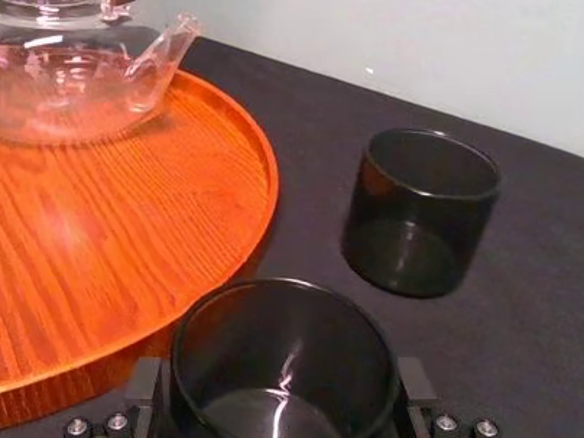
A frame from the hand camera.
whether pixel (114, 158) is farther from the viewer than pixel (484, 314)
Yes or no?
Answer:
Yes.
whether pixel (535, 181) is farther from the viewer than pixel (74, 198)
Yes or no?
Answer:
Yes.
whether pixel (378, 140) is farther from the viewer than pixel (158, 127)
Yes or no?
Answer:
No.
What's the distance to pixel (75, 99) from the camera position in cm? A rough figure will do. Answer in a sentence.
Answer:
Pixel (75, 99) sits about 32cm away.
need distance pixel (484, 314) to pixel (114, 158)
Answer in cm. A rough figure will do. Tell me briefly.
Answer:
Around 23cm, point to point.
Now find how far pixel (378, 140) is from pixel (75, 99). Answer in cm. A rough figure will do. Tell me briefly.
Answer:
Somewhere around 18cm.
